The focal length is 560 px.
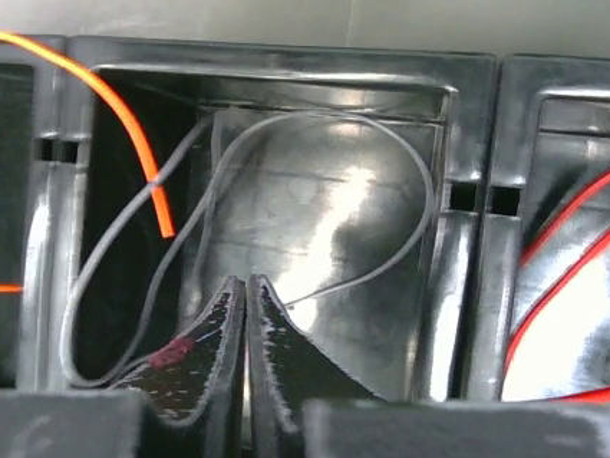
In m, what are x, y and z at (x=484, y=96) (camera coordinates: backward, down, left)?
(-0.138, -0.032, -0.043)

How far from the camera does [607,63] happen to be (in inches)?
5.21

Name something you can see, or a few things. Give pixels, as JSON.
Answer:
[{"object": "thin grey cable", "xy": [429, 195]}]

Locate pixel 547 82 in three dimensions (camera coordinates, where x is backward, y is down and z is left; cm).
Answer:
(-13.4, -3.4, -5.6)

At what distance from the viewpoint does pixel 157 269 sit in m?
0.217

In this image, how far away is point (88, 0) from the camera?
243mm

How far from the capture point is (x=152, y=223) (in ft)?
0.677

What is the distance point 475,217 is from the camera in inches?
5.54

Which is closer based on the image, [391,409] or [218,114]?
[391,409]

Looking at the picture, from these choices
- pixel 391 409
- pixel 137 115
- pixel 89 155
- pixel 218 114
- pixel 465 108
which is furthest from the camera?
pixel 218 114

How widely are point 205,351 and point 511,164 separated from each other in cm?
8.7

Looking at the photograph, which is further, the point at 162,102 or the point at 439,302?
the point at 162,102

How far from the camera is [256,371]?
0.088 m

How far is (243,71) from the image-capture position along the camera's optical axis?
152 mm

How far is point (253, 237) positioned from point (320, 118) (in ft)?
0.183

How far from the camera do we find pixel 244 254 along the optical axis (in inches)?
9.24

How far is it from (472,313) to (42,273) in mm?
126

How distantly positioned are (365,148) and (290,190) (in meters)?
0.034
